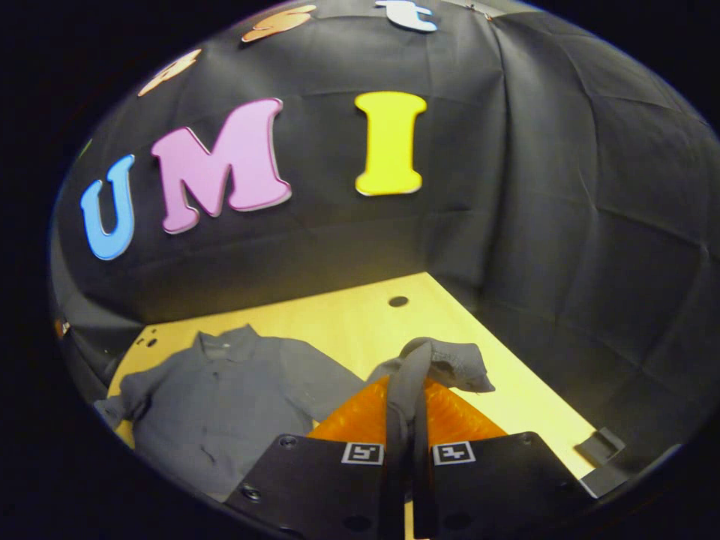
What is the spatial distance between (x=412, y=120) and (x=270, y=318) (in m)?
0.641

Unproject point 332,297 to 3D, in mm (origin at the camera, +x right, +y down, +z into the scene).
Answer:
(-75, 83, 643)

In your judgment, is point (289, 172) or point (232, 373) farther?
point (289, 172)

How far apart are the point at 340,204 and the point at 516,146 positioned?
492 mm

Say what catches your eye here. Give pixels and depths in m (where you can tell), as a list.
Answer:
- garment (226, 397): 0.323 m
- sleeve (436, 360)

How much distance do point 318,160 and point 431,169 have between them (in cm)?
26.6

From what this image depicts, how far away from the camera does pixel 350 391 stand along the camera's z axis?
0.335 m

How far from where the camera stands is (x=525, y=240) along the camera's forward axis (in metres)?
0.499

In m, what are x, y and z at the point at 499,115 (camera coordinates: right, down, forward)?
(0.352, -0.491, 0.442)

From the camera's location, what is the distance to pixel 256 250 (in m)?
0.544

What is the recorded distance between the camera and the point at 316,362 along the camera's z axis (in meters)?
0.411

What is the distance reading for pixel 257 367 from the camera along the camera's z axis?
1.351ft

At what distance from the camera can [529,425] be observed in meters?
0.196

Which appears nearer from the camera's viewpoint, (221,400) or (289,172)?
(221,400)

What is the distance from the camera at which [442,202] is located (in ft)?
1.868

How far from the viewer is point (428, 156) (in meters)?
0.495

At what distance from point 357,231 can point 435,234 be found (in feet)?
0.703
